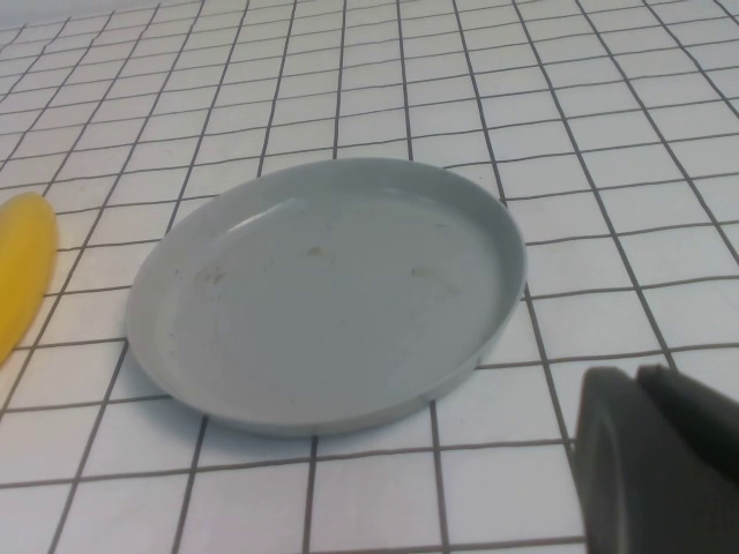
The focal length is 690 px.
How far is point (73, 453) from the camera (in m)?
0.29
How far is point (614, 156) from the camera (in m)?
0.40
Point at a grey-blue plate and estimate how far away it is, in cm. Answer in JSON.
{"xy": [331, 293], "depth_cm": 33.9}
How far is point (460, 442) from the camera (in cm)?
27.0
